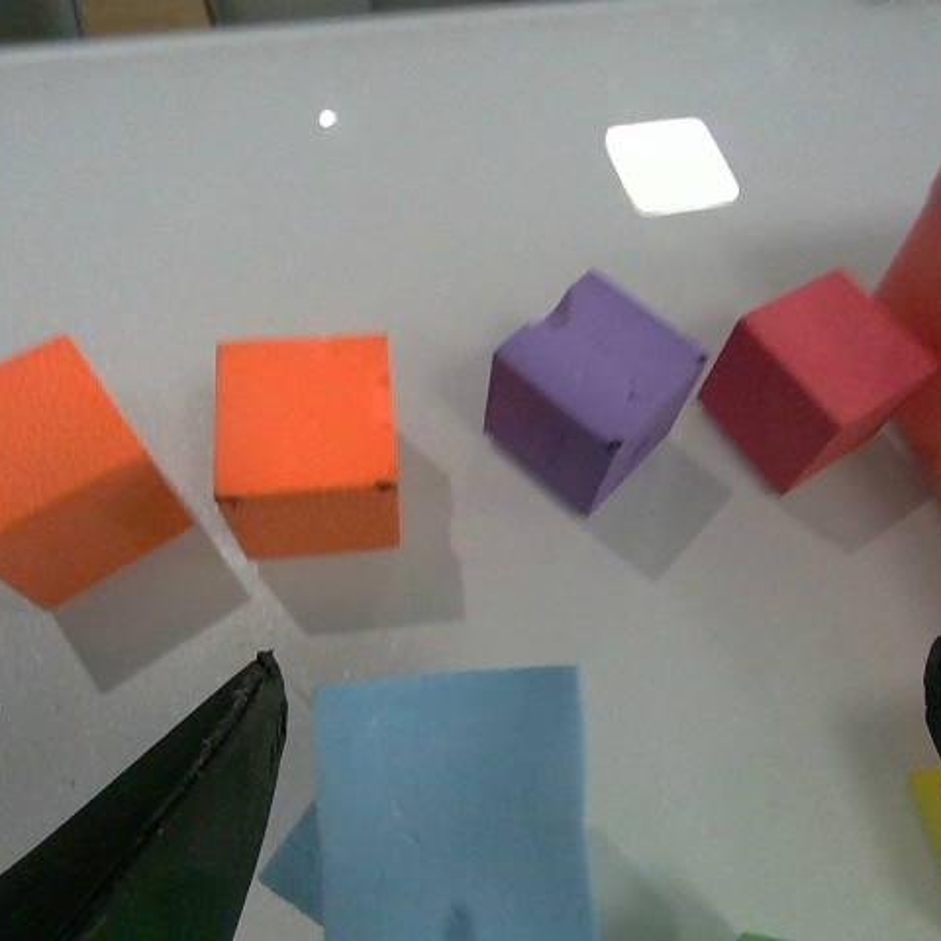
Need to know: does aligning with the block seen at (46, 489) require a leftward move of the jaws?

yes

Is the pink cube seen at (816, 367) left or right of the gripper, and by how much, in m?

The off-center distance of the pink cube seen at (816, 367) from the gripper centerline is 0.107 meters right.

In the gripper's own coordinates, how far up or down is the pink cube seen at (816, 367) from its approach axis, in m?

The gripper's vertical error to the pink cube seen at (816, 367), expressed in its own frame, is 0.041 meters down.

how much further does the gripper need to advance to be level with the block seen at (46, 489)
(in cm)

Along where the gripper points, the separation between its tips and the block seen at (46, 489) is 12.8 centimeters.

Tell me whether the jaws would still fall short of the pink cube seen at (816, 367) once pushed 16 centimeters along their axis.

yes

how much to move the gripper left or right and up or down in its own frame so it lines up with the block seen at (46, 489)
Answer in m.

The in-plane displacement from the gripper axis to the block seen at (46, 489) amounts to 0.152 meters left and 0.051 meters down.

